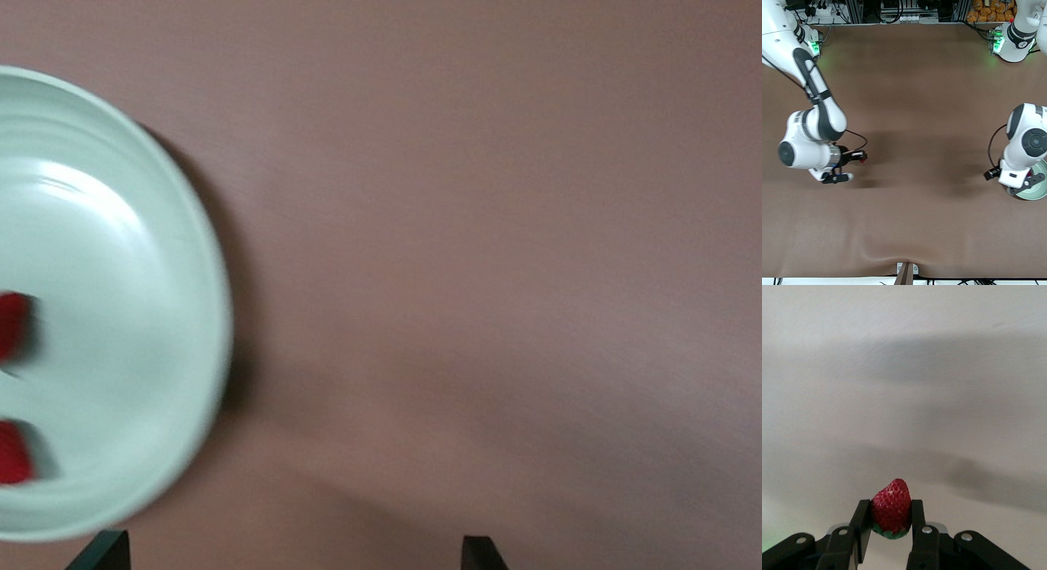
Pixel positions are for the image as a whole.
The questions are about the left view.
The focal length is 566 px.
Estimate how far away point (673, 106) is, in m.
0.222
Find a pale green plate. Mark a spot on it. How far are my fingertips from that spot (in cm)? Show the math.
Where the fingertips would meet: at (296, 567), depth ≈ 16.4 cm
Pale green plate: at (152, 217), depth ≈ 23.8 cm
Ahead = object depth − fingertip depth = 23.8 − 16.4 = 7.4 cm
Right of the fingertips ≈ -6.6 cm
Down from the fingertips ≈ -12.0 cm
Total distance = √(ahead² + right² + down²) = √(7.4² + (-6.6)² + (-12.0)²) = 15.6 cm
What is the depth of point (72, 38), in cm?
23.8
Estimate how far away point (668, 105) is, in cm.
22.2
